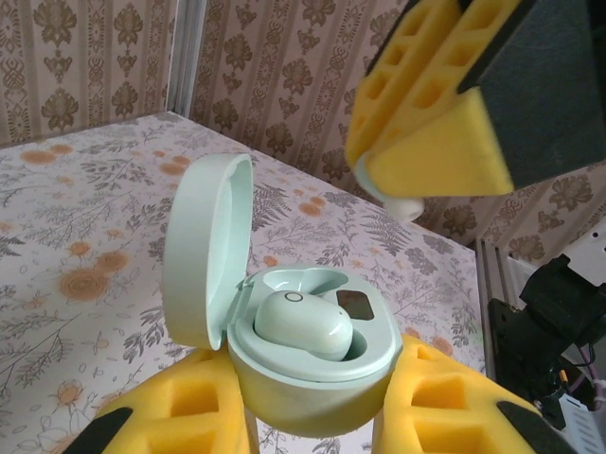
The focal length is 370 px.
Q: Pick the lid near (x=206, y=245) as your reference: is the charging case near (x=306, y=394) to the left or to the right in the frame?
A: right
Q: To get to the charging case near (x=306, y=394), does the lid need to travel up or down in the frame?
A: down
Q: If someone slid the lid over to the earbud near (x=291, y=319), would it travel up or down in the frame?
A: down
